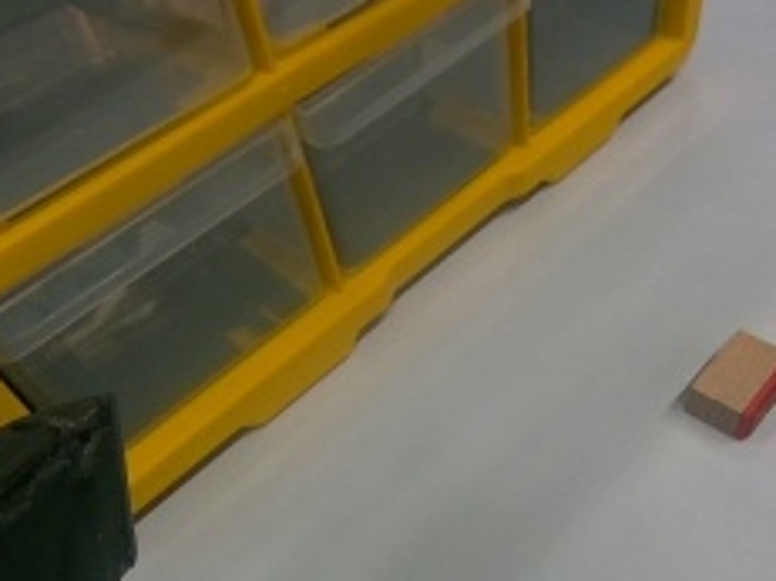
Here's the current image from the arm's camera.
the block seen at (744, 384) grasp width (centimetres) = 2.8
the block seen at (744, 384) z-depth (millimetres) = 260
